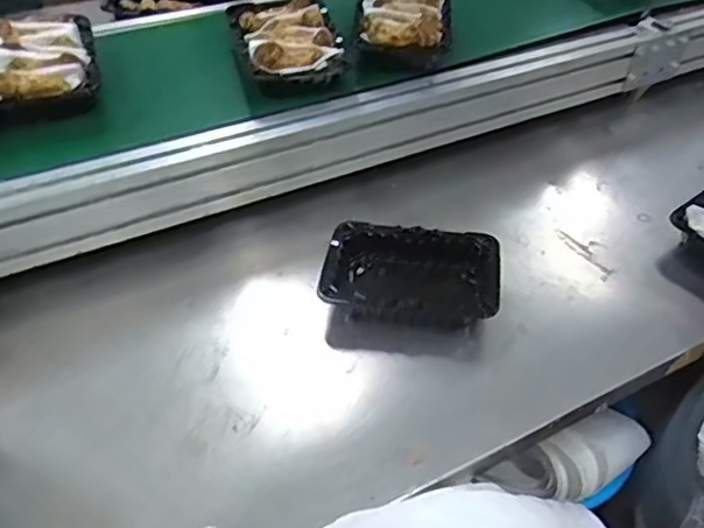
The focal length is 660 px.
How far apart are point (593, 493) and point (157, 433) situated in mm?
527

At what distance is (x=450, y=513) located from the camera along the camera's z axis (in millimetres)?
540

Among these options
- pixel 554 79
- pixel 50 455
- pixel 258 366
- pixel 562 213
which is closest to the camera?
pixel 50 455

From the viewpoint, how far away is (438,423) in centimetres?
62.2

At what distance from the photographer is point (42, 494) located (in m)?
0.58

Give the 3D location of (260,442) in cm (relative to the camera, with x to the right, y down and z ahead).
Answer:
(-8.5, 16.8, 62.8)

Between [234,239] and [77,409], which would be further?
[234,239]

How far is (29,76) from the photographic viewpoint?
74.3 cm

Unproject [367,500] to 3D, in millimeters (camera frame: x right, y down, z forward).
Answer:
(14, 206, 573)

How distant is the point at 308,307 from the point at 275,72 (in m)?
0.28

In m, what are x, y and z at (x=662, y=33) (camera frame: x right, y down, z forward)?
(0.480, -0.357, 0.982)

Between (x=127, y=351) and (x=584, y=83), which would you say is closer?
(x=127, y=351)

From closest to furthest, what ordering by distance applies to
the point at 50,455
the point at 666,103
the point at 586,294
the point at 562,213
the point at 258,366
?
the point at 50,455
the point at 258,366
the point at 586,294
the point at 562,213
the point at 666,103

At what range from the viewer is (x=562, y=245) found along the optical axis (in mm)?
802

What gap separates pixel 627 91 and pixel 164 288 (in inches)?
29.61

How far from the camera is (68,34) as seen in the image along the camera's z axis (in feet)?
2.71

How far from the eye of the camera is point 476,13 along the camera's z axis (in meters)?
1.17

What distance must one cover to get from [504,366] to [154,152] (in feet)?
1.44

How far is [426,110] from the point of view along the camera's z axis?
857 mm

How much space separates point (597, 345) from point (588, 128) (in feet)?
1.44

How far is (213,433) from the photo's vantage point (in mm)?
635

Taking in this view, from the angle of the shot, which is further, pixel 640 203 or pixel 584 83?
pixel 584 83

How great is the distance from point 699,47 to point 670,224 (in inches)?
17.26
